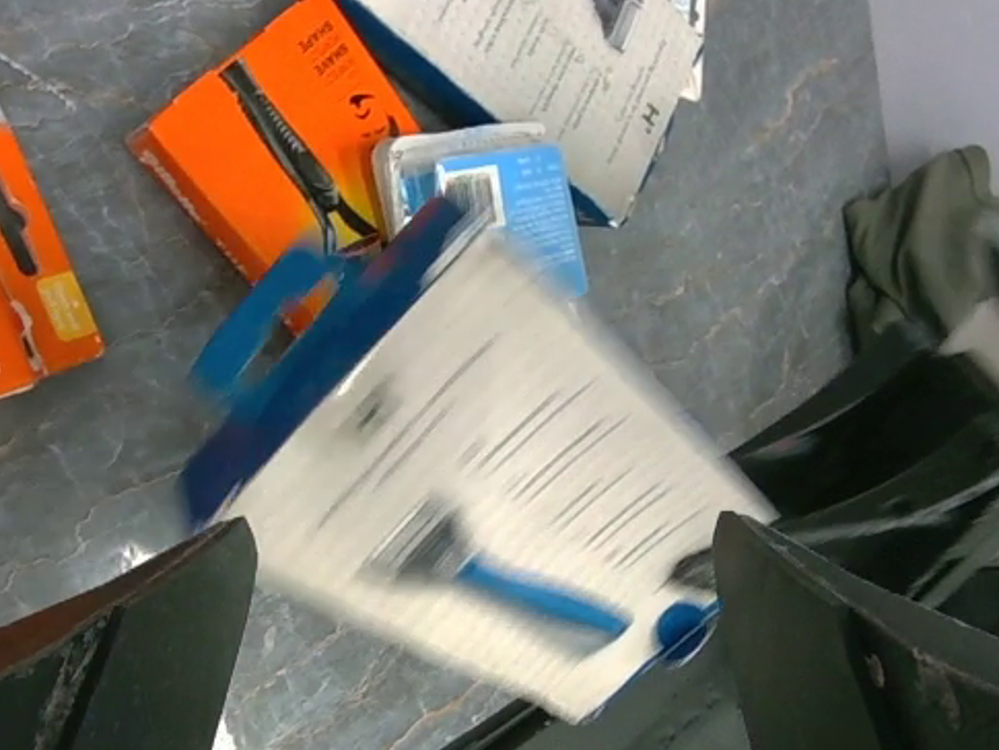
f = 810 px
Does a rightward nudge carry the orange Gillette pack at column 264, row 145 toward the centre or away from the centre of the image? Toward the centre.
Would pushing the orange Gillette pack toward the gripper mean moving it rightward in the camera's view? Yes.
